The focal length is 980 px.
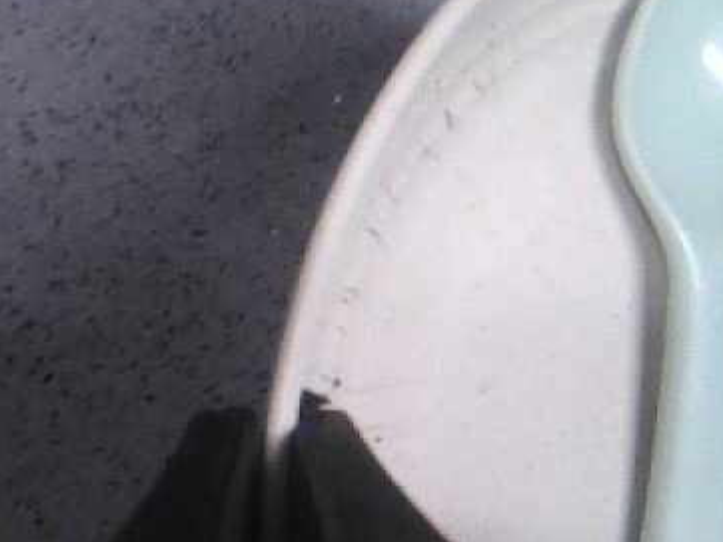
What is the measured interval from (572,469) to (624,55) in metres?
0.069

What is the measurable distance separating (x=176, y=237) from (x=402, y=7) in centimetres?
11.4

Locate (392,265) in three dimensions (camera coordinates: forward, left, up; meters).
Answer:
(0.145, -0.005, 0.001)

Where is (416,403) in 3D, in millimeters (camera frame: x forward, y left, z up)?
(148, -8, -20)

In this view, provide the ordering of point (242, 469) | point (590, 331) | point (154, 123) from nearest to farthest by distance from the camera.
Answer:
1. point (242, 469)
2. point (590, 331)
3. point (154, 123)

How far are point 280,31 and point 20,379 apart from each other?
0.122 meters

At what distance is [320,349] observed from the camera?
136 mm

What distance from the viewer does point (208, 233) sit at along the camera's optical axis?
244mm

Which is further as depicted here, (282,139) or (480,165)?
(282,139)

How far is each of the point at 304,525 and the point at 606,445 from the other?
0.084 meters

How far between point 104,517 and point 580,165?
0.126 m

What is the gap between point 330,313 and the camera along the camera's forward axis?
0.137 metres

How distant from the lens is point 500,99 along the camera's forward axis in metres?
0.157

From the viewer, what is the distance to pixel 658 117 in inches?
6.75

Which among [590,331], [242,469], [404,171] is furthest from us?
[590,331]

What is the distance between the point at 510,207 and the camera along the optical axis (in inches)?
6.28

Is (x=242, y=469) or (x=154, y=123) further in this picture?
(x=154, y=123)

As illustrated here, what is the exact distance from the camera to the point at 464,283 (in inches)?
6.06

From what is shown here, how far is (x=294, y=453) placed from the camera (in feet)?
0.363

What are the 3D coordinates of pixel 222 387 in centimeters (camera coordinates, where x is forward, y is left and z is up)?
(23.8, 3.4, -2.8)

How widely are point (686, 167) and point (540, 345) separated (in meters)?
0.042

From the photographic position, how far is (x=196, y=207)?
9.57 inches

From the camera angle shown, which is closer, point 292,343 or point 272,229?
point 292,343
